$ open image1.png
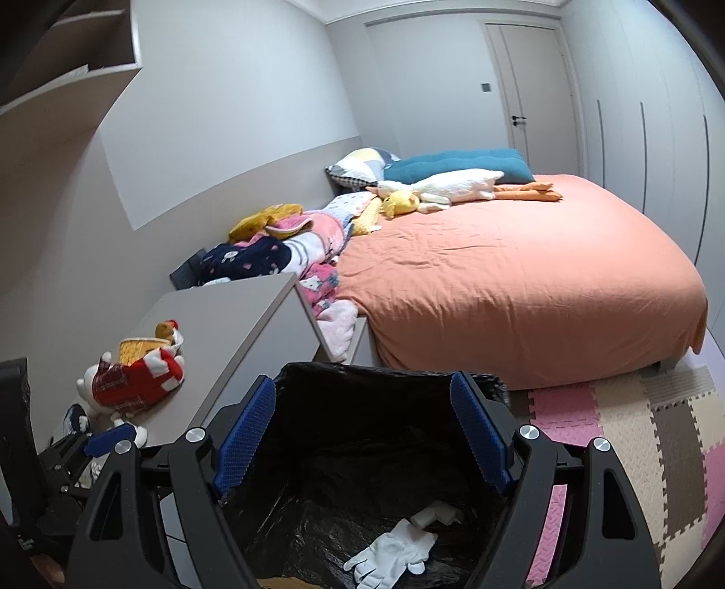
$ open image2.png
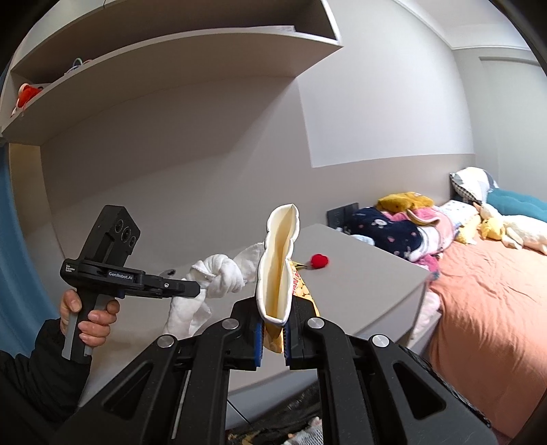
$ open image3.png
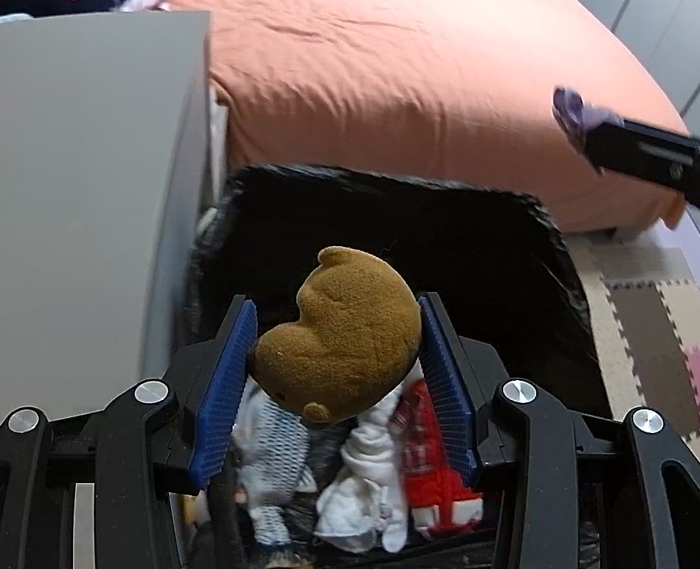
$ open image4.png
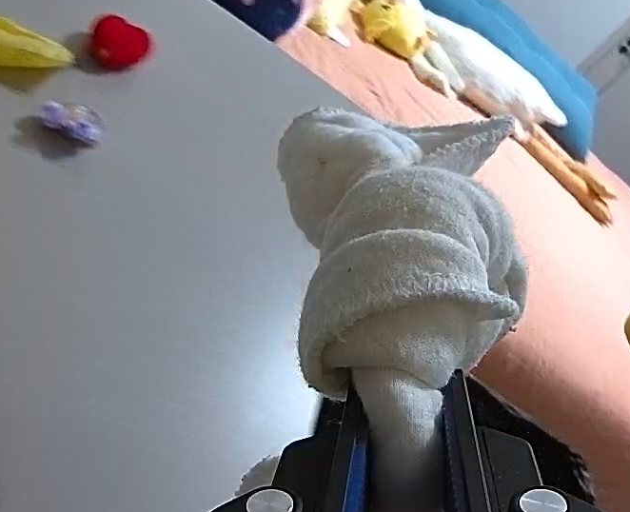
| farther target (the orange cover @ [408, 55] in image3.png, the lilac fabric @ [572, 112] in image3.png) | The orange cover |
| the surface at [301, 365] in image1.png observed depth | 392 millimetres |
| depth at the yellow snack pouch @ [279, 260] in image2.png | 108 millimetres |
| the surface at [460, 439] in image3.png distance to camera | 79 millimetres |
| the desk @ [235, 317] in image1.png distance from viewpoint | 443 millimetres |
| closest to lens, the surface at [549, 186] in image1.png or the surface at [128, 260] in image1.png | The surface at [128, 260] in image1.png |
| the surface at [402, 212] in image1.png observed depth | 1459 millimetres |
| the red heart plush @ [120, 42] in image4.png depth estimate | 373 millimetres |
